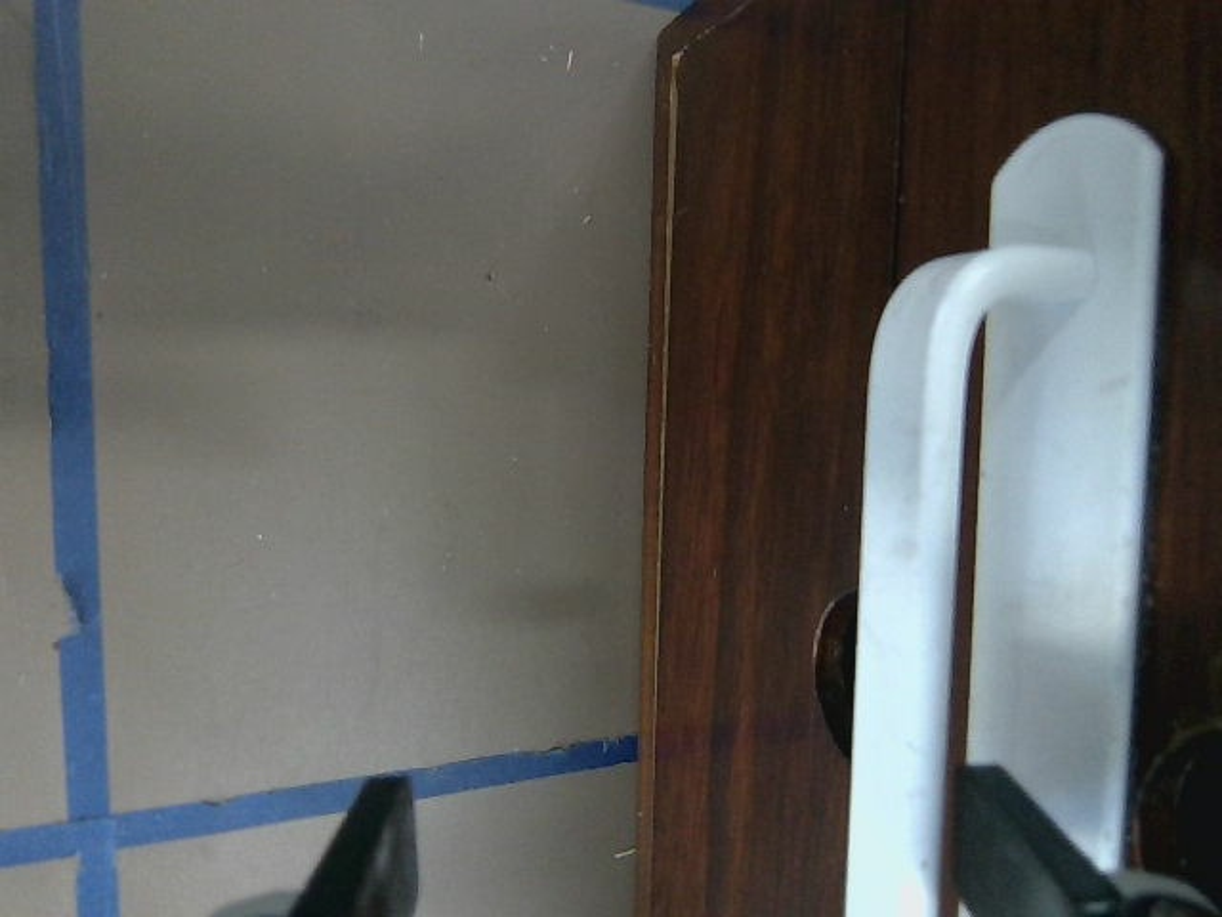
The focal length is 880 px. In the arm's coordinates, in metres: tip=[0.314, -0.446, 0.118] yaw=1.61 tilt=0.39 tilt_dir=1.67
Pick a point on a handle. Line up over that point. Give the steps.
Handle: pixel (1062, 277)
Spot straight below the gripper: (504, 624)
Error right in the picture ≈ 0.041 m
Error up in the picture ≈ 0.085 m
Picture right, in the arm's axes = (cos(yaw), sin(yaw)) = (cos(1.61), sin(1.61)) = (-0.039, 0.999)
Picture up, in the arm's axes = (-sin(yaw), cos(yaw)) = (-0.999, -0.039)
Move = error right × picture right + error up × picture up = 0.041 × (-0.039, 0.999) + 0.085 × (-0.999, -0.039) = (-0.087, 0.038) m
Target = tip + move = (0.314, -0.446) + (-0.087, 0.038) = (0.227, -0.408) m
Distance to move = √((-0.087)² + 0.038²) = 0.095 m
Lined up already (within 0.02 m)? 0.095 ≥ 0.02, so no
